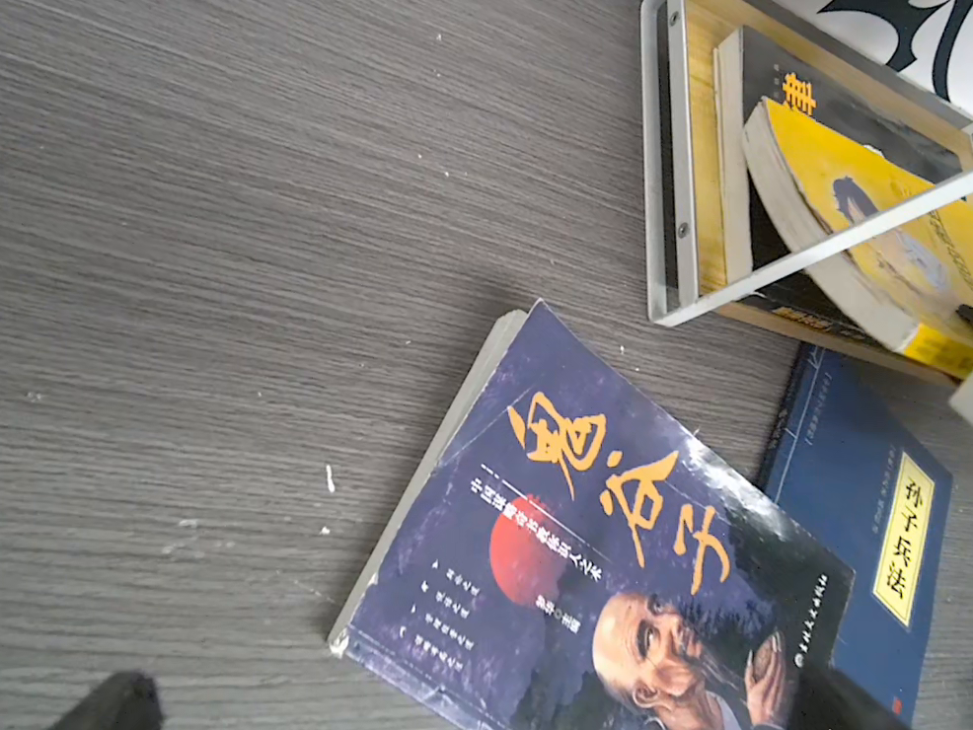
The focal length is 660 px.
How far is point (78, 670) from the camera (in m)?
0.204
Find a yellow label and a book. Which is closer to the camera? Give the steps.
Yellow label: pixel (903, 547), depth ≈ 38.3 cm
Book: pixel (594, 597), depth ≈ 27.4 cm
Depths: 27.4 < 38.3
Closer: book
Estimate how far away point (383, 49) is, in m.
0.324
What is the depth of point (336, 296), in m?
0.278
